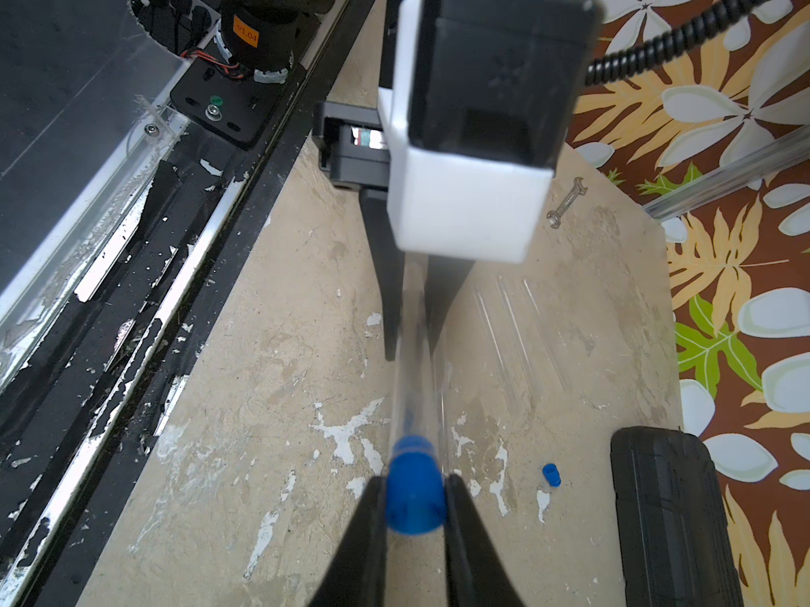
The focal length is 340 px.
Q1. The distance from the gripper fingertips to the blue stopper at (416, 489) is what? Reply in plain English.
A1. Straight-line range from the fingertips to the blue stopper at (416, 489): 1.3 centimetres.

